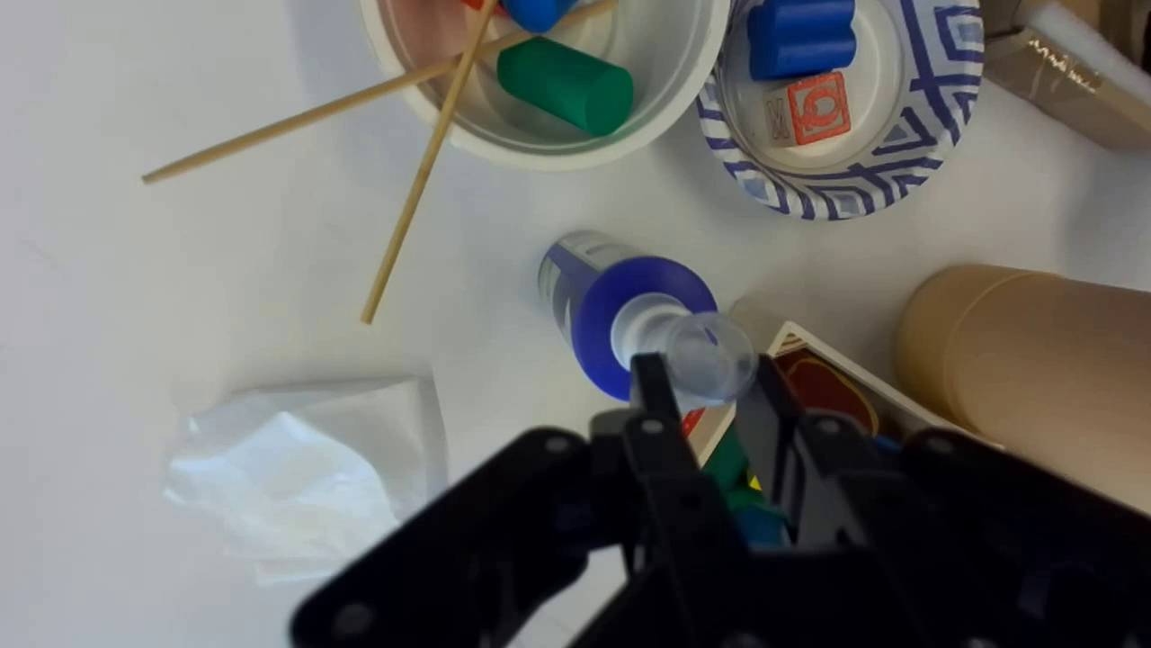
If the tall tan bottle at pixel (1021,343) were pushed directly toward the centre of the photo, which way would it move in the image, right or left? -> left
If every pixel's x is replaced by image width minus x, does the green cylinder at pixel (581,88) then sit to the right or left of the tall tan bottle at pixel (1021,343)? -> right
